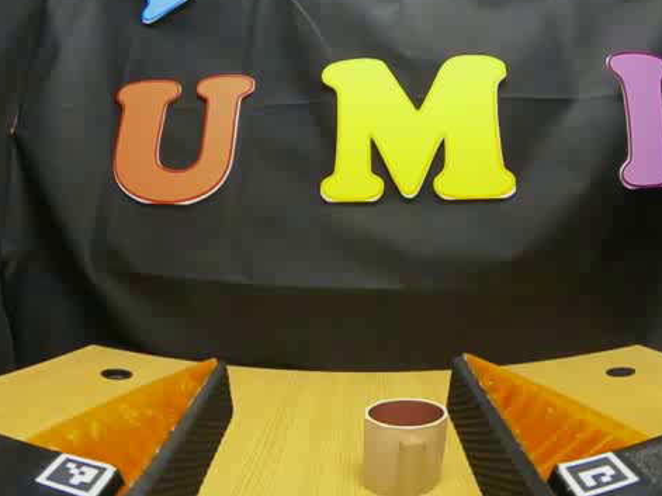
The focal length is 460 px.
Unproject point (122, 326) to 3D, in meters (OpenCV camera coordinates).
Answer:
(-0.409, 0.190, 0.815)

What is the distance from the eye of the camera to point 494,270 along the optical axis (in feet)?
2.48

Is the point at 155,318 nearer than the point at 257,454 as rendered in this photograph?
No

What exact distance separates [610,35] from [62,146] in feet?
3.81

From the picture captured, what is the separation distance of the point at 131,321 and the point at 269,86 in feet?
1.94

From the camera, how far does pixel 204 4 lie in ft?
2.74

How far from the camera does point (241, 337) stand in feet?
2.61

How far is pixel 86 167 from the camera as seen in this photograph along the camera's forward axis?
799mm

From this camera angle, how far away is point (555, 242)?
0.75 m

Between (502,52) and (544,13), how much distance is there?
0.532ft

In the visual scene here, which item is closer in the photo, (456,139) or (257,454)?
(257,454)

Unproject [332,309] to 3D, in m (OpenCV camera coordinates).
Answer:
(0.002, 0.124, 0.779)

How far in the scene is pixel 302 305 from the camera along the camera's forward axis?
0.78m

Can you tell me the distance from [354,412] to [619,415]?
1.094 feet

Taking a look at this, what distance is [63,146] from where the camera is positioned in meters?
0.77

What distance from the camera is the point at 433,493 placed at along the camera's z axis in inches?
13.56

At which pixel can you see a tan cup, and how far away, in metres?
(404, 450), 0.316 metres
